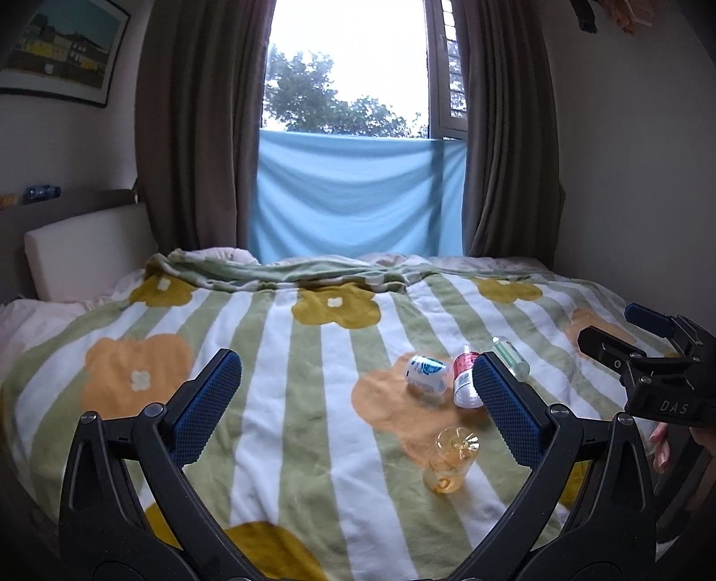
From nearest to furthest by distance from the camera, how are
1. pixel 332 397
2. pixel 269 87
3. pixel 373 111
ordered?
1. pixel 332 397
2. pixel 269 87
3. pixel 373 111

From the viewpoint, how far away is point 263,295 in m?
0.80

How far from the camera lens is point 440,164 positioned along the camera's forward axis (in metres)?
1.39

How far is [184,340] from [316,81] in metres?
1.30

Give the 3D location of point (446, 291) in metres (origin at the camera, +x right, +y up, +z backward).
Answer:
(0.287, -0.035, -0.853)

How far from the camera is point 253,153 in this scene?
1056 mm

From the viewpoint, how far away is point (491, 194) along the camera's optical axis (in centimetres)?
125.5

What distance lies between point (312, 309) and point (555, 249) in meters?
1.53

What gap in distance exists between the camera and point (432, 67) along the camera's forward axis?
115.4cm

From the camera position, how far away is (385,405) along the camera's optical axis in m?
0.45

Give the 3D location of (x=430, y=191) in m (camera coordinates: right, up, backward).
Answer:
(0.409, 0.491, -1.434)

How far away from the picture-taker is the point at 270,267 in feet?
3.03

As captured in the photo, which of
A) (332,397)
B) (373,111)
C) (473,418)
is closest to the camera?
(473,418)

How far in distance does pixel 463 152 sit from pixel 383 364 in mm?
1285

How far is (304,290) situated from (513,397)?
2.677 ft

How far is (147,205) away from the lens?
0.95 m

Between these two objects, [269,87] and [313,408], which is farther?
[269,87]

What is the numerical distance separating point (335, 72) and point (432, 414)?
4.909ft

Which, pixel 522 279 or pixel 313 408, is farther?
pixel 522 279

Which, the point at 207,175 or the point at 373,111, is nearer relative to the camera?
the point at 207,175

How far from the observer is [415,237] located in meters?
1.51

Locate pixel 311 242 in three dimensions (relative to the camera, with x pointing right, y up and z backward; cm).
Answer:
(-22.1, 18.4, -132.2)

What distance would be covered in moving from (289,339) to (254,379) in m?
0.15
